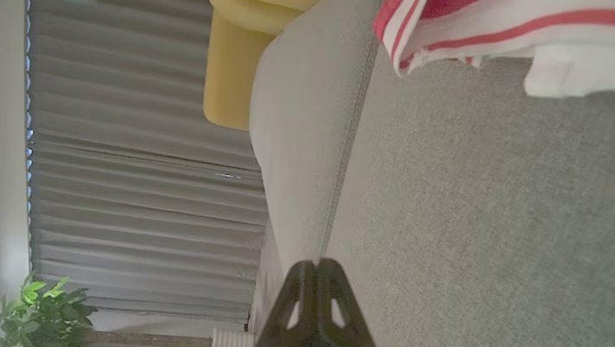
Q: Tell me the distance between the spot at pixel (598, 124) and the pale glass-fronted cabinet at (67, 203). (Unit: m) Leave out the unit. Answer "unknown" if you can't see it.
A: unknown
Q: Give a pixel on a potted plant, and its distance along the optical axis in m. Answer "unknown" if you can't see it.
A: (43, 326), 2.94 m
